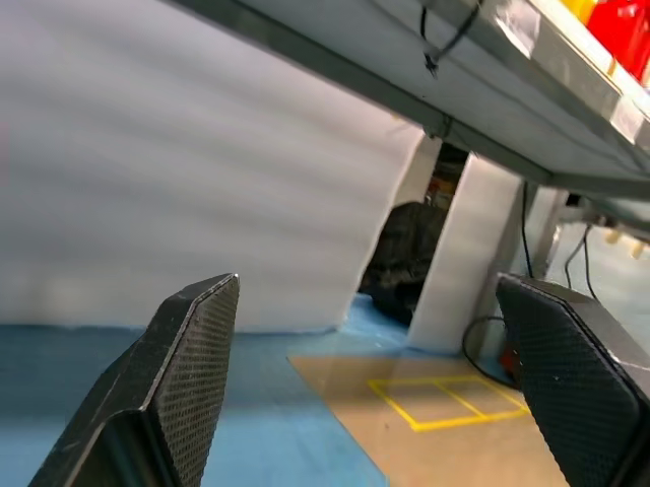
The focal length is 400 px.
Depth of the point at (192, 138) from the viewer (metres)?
0.520 m

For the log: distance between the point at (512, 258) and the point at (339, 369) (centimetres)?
47.0 cm

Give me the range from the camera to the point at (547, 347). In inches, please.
3.1 in

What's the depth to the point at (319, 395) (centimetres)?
54.9 cm

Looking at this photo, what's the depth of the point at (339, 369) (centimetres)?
64.8 cm

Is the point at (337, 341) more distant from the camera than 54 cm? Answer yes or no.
yes

